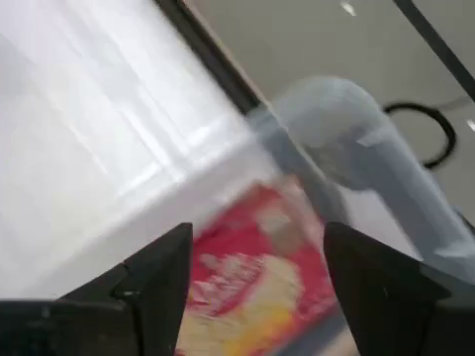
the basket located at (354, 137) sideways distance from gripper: right by 0.07 meters
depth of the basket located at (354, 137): 0.20 meters
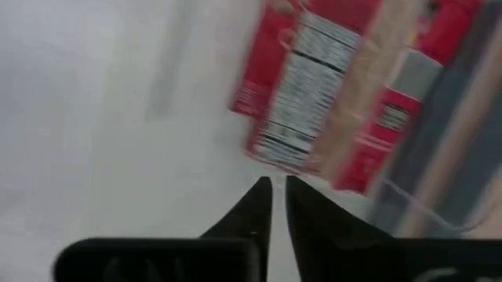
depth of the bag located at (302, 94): 0.18 meters
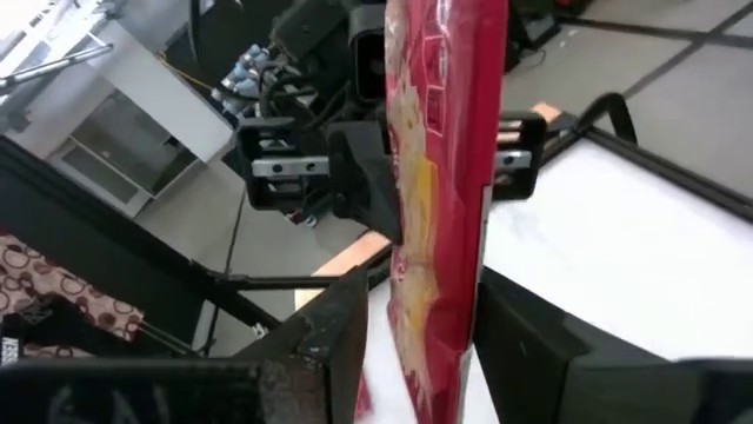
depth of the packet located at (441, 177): 0.09 meters
